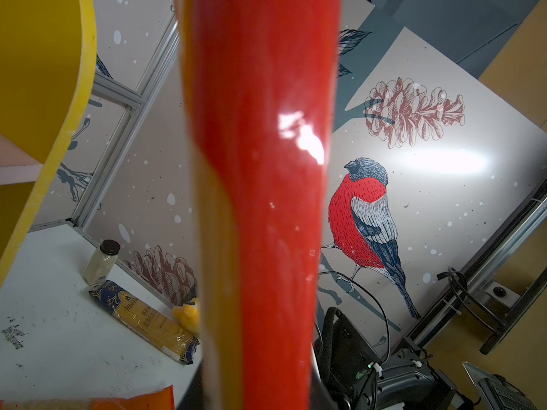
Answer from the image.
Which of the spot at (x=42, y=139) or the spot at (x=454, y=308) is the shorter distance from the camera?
The nearer one is the spot at (x=42, y=139).
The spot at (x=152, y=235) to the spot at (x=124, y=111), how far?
Approximately 36.2 cm.
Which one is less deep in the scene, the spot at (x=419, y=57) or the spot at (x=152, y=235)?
Pretty sure it's the spot at (x=419, y=57).
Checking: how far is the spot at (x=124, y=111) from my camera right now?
Somewhere near 63.7 cm.
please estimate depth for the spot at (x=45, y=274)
Estimated at 48.7 cm.
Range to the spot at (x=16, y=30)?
Around 12.2 cm.
